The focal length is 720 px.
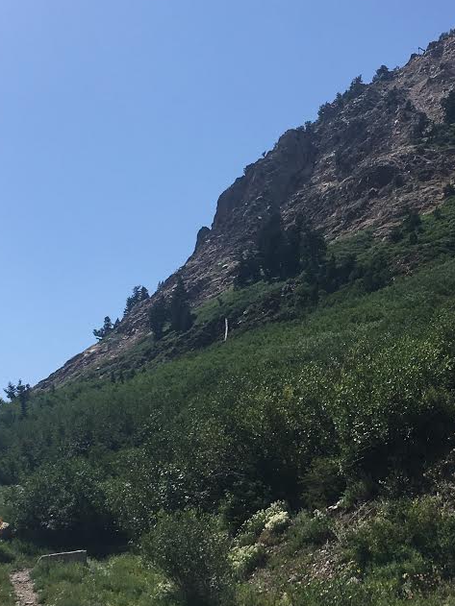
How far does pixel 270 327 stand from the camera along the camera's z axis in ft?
224

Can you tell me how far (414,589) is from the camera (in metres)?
12.8

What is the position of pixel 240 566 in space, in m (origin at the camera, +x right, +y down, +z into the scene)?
(0.35, 6.91, 18.49)

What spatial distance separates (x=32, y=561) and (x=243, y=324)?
45843 mm

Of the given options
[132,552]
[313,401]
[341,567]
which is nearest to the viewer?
[341,567]

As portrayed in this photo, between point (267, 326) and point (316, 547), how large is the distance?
173ft

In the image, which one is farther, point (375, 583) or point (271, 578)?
point (271, 578)

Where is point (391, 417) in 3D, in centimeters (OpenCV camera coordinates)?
(420, 295, 1796)

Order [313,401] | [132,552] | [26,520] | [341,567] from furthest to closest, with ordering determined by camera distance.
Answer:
1. [26,520]
2. [132,552]
3. [313,401]
4. [341,567]

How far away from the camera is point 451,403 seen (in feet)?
56.7

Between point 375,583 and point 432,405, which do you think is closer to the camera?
point 375,583

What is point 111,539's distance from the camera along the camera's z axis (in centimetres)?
3470

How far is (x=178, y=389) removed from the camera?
54.0 meters

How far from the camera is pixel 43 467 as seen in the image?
44291 mm

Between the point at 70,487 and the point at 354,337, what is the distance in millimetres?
17820

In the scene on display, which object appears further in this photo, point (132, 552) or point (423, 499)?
point (132, 552)

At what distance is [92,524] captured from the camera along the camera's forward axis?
34.9 m

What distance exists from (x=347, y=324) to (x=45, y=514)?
25.9 meters

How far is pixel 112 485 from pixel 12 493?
22.6 ft

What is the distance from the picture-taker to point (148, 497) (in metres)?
26.7

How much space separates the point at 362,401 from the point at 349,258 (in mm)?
57485

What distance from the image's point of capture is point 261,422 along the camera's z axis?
23.8 meters

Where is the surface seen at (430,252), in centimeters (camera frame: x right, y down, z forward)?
(1935, -474, 6735)
